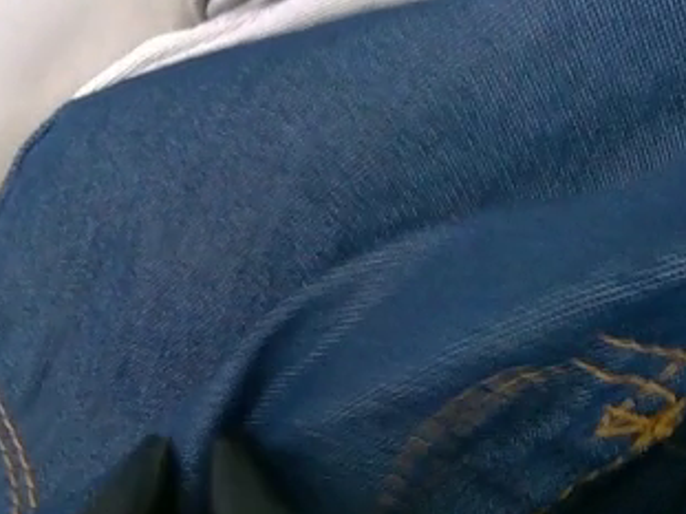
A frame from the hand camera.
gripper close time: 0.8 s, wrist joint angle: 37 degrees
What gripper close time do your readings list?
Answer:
The gripper close time is 0.8 s.
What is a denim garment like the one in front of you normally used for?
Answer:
Wearing as clothing.
Which is at a greater distance from the camera, the point at (106, 120) or the trousers located at (393, 265)? Tell me briefly.
Answer:
Farther: the point at (106, 120)
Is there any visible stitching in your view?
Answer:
Yes, there is visible stitching.
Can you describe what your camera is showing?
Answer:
A close-up of blue denim with folds and orange-tan stitching, with a strip of white fabric and a pale surface at the top left.
